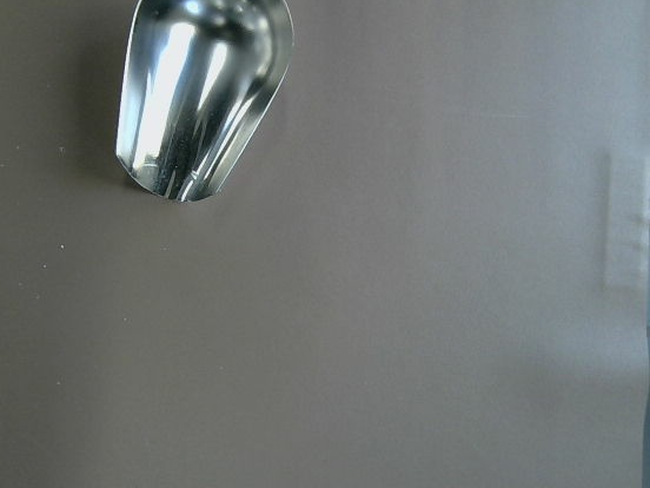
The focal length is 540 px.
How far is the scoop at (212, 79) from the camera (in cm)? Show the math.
True size ≈ 9.3 cm
Edge pixels: (127, 63), (274, 92)
Size in the image = √((274 − 127)² + (92 − 63)²) = 150 px
Distance from the camera = focal length × true size / size in the image = 540 × 9.3 / 150 = 33.5 cm
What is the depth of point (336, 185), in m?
0.371
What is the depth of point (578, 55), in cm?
39.5
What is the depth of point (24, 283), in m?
0.346
